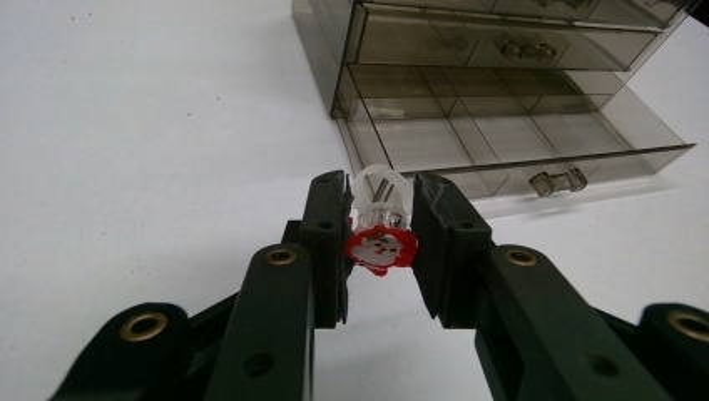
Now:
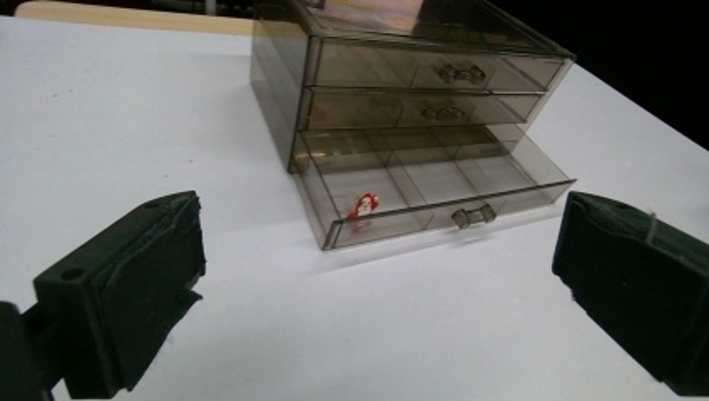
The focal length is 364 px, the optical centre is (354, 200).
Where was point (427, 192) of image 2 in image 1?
[499, 150]
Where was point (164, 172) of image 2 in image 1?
[188, 110]
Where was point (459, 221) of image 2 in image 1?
[538, 187]
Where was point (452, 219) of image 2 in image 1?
[530, 185]
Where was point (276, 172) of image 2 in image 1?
[317, 117]
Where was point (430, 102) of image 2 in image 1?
[513, 35]
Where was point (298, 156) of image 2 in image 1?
[344, 97]
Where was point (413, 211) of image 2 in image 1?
[482, 171]
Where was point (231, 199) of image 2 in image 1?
[263, 145]
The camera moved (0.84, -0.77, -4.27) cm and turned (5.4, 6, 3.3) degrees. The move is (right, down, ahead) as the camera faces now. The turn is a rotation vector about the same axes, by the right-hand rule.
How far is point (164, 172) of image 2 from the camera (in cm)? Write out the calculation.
Same point in image 1: (188, 110)
Lens distortion: small
Without the rotation = (188, 110) rotated by (-5.4, -6, -3.3) degrees = (139, 153)
Shift in x = 139 − 164 = -25 px
Pixels from centre = 139 − 354 = -215 px
Depth = (focal length × move right − pixels from centre × move ahead) / shift = (364 × 0.84 − (-215) × (-4.27)) / (-25) = (305.76 − 918.05) / (-25) = -612.29 / (-25) = 24.5 cm
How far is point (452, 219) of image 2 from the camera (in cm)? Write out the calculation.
Same point in image 1: (530, 185)
Lens distortion: small
Without the rotation = (530, 185) rotated by (-5.4, -6, -3.3) degrees = (485, 211)
Shift in x = 485 − 452 = 33 px
Pixels from centre = 485 − 354 = 131 px
Depth = (focal length × move right − pixels from centre × move ahead) / shift = (364 × 0.84 − 131 × (-4.27)) / 33 = (305.76 − (-559.37)) / 33 = 865.13 / 33 = 26.2 cm
